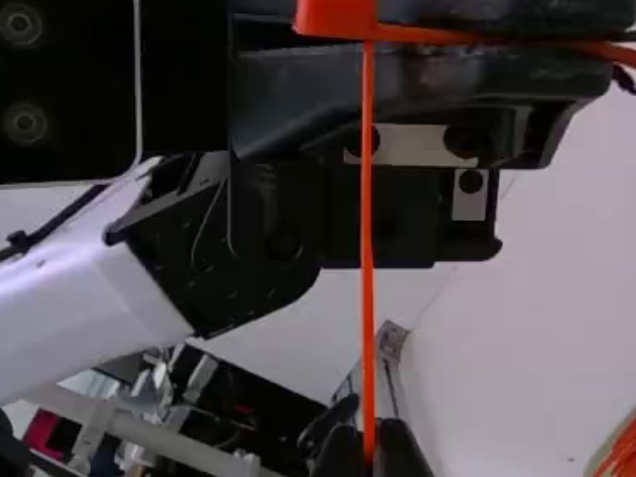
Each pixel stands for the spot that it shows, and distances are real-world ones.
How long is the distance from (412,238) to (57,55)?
8.4 cm

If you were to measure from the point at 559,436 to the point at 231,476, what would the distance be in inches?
30.59

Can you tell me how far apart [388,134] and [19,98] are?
70mm

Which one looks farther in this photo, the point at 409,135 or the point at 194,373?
the point at 194,373

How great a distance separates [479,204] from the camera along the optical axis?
159mm

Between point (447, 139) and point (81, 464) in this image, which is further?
point (81, 464)

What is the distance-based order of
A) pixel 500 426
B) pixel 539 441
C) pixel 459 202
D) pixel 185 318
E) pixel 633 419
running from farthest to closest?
pixel 500 426, pixel 539 441, pixel 633 419, pixel 185 318, pixel 459 202

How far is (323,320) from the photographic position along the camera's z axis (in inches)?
34.91

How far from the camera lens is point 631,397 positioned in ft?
1.583

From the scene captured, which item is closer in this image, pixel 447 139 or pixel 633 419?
pixel 447 139

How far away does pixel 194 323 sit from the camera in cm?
25.7

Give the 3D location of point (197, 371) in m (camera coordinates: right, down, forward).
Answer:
(-0.325, 0.362, 1.872)

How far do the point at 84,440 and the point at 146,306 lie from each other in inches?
39.14

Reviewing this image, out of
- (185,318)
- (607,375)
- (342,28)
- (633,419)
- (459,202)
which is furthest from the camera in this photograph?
(607,375)

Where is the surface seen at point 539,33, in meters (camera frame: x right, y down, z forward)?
(0.023, -0.021, 0.068)

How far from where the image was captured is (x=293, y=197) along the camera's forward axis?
5.58 inches

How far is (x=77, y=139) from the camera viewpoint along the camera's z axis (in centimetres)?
13.3

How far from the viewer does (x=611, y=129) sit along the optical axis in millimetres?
666

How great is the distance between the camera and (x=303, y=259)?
14.6 cm

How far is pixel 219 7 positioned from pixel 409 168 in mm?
56

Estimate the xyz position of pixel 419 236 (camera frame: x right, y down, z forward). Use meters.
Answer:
(0.024, 0.000, 0.157)

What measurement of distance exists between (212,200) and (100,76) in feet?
0.341

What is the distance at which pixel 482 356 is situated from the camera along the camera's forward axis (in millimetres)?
698
